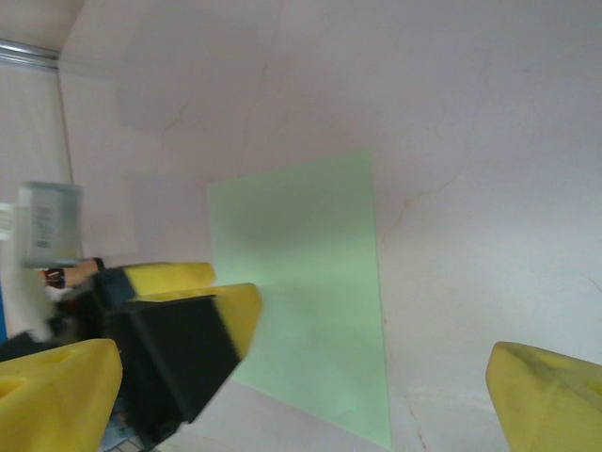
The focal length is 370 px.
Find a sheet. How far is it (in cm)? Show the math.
Position in the image: (306, 283)
Opposite edges: (289, 167), (306, 412)
Apparent size = √((306 - 289)² + (412 - 167)²) = 246 px
Real size ≈ 19.6 cm
Depth = focal length · real size / apparent size = 370 · 19.6 / 246 = 29.5 cm
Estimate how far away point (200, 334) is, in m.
0.168
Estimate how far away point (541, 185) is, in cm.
16.9
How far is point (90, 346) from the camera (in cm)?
8.5
